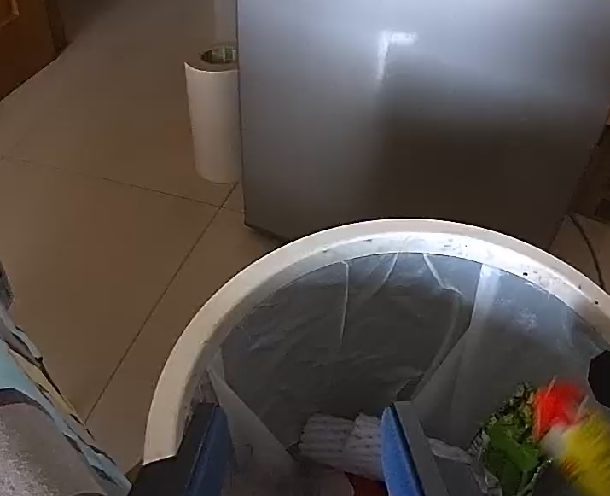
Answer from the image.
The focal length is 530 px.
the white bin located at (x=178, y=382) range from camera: 0.20 m
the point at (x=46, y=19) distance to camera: 1.35 m
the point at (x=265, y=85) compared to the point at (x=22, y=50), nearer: the point at (x=265, y=85)
